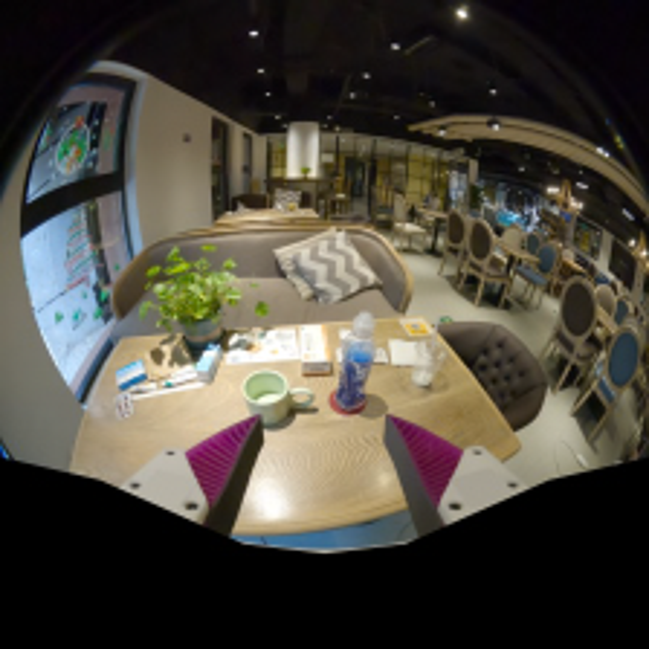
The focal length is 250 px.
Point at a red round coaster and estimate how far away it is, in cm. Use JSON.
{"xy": [331, 398], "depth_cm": 60.0}
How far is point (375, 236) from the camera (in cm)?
163.5
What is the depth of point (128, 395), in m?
0.52
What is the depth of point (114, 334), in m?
1.01
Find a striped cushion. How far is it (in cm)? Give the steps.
Position in the image: (334, 268)
Endpoints: (318, 245), (353, 295)
Apparent size = √((353 − 318)² + (295 − 245)²) = 61 px
True size ≈ 37.7 cm
Depth = focal length × true size / apparent size = 250 × 37.7 / 61 = 154.5 cm
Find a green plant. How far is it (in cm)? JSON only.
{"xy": [189, 294], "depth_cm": 60.8}
